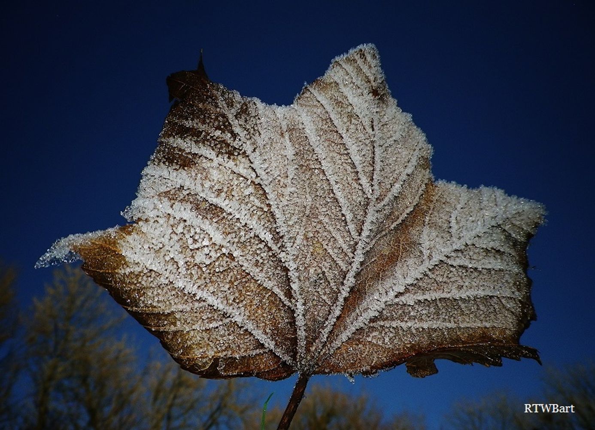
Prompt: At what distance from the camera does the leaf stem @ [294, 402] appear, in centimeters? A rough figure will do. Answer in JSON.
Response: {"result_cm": 10}

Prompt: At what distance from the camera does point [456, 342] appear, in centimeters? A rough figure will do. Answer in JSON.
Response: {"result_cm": 11}

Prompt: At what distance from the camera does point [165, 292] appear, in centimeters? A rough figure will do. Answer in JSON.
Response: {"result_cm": 10}

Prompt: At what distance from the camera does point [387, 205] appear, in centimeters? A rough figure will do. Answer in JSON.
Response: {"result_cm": 12}

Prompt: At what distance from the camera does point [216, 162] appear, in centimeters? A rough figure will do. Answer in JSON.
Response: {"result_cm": 11}

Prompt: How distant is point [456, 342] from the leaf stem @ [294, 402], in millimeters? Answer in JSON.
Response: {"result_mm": 47}

